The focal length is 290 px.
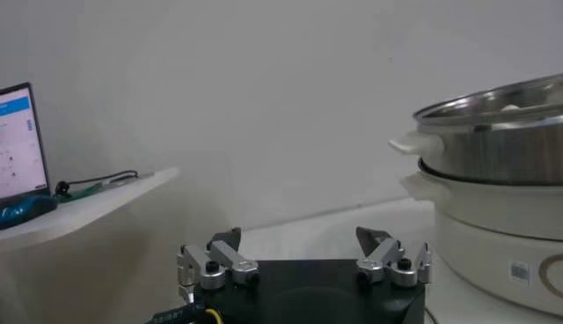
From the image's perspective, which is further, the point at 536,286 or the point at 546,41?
the point at 546,41

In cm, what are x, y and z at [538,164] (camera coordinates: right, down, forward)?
(22.6, 0.0, 25.4)

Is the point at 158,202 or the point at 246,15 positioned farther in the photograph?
the point at 158,202

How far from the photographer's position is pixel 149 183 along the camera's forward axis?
52.9 cm

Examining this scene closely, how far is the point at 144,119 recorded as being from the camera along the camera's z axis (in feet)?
2.388

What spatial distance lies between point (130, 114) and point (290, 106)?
408 millimetres

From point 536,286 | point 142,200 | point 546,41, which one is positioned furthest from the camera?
point 142,200

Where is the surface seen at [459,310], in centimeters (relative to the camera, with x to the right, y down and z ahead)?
(20.1, 16.7, 32.8)

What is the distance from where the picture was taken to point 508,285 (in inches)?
11.99

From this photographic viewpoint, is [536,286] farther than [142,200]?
No

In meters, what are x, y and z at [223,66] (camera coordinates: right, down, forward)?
(-0.145, -0.232, 0.683)

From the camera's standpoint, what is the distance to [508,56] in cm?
61.7

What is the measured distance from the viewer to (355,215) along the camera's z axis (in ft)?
2.190

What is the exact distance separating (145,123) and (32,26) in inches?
14.30

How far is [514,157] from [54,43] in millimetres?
951

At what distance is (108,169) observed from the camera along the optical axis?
0.764 metres

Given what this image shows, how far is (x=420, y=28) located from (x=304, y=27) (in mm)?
253

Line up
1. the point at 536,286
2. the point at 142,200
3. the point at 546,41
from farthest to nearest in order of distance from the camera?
the point at 142,200 > the point at 546,41 > the point at 536,286

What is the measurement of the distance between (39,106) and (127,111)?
0.248 m

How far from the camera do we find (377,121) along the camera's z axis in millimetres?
674

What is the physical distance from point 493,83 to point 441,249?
44.2 cm

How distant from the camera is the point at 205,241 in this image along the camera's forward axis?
0.780 m

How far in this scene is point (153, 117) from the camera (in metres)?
0.725
